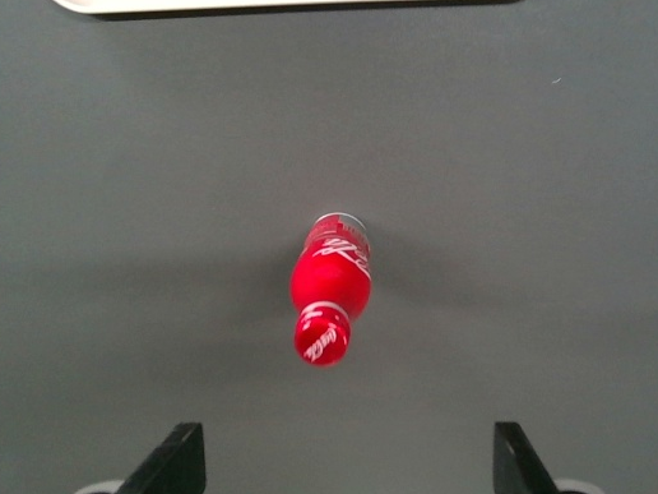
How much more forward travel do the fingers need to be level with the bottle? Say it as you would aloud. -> Five inches
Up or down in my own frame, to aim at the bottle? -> Up
